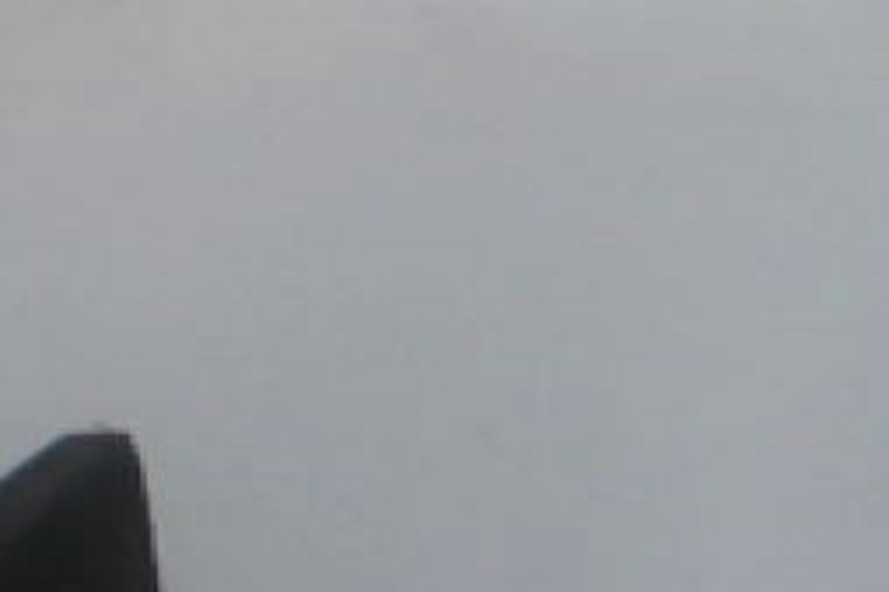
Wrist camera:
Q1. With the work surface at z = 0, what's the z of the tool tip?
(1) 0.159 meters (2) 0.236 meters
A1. (2) 0.236 meters

